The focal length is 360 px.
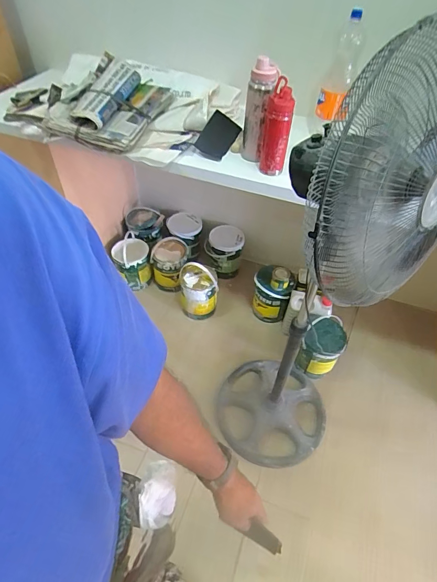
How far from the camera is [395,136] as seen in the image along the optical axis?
640mm

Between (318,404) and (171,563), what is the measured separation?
707 millimetres

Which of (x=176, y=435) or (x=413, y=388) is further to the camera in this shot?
(x=413, y=388)

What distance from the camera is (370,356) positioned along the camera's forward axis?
1.53 m

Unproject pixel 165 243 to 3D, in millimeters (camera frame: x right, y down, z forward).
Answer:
(-245, -221, 1645)

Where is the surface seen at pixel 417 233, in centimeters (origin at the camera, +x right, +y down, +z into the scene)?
(32.0, -9.2, 57.5)

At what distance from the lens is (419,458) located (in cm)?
130.8

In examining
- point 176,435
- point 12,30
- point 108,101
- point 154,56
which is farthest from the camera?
point 12,30

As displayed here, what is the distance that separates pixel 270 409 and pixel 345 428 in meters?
0.31

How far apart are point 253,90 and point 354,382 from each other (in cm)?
115.7

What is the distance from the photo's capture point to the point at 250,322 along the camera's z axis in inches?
65.34

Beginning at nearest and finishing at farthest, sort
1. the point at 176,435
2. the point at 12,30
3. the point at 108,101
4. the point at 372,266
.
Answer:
the point at 176,435 < the point at 372,266 < the point at 108,101 < the point at 12,30

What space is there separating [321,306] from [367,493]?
67.3cm

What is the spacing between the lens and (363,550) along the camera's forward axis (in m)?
1.12

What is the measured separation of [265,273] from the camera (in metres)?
1.52

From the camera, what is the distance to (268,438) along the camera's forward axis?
127.4cm

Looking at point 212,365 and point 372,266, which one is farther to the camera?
point 212,365

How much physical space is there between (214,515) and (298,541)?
0.28 meters

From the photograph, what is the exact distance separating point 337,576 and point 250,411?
0.54m

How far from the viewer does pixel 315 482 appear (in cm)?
124.1

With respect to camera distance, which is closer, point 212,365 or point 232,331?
point 212,365

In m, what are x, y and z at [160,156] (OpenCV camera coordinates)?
(-0.172, -0.401, 1.063)

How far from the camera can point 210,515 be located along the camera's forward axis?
116.5cm
